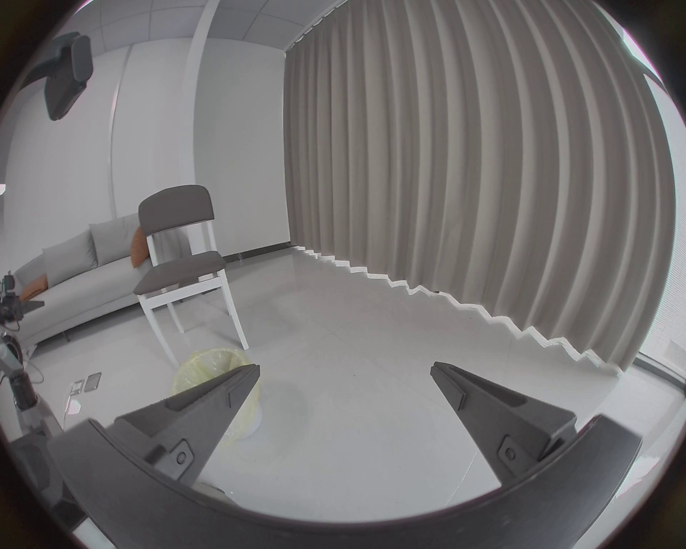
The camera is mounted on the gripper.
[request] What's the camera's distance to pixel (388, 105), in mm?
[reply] 1031
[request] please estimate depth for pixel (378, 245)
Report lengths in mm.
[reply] 1474
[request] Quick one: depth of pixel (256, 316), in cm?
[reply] 107.0
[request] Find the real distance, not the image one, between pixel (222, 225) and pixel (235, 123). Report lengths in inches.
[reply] 48.3
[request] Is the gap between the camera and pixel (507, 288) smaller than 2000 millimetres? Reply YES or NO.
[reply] YES
